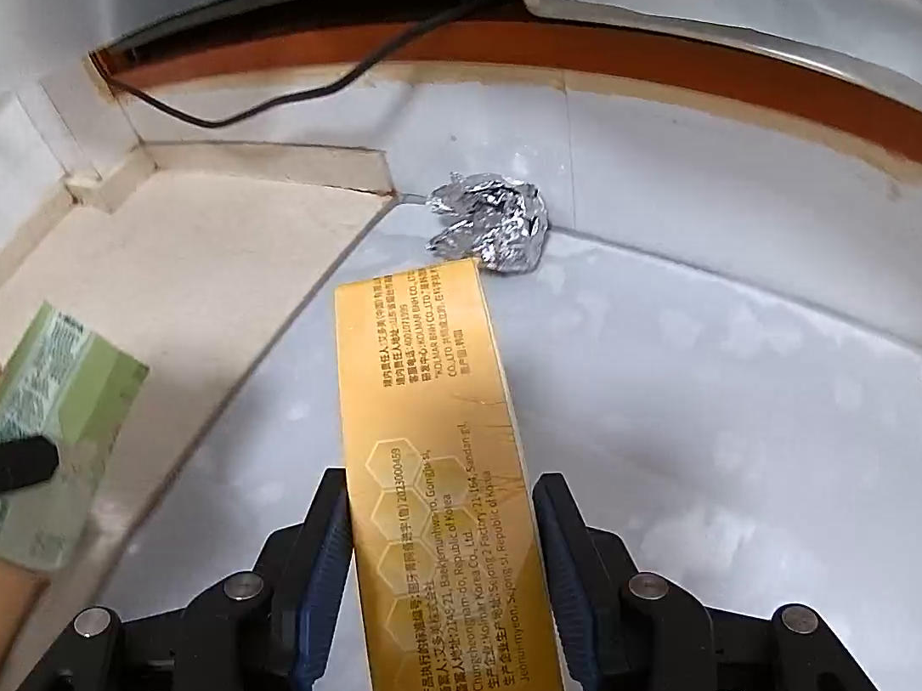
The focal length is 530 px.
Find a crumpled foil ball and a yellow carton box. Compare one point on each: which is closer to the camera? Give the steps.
Crumpled foil ball: at (493, 221), depth ~ 29.6 cm
Yellow carton box: at (442, 501), depth ~ 10.3 cm
Comparison: 10.3 < 29.6
Answer: yellow carton box
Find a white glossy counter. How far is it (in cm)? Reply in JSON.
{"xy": [803, 459], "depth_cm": 20.9}
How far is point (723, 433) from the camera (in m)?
0.229
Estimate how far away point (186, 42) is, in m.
0.349
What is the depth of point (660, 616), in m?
0.065
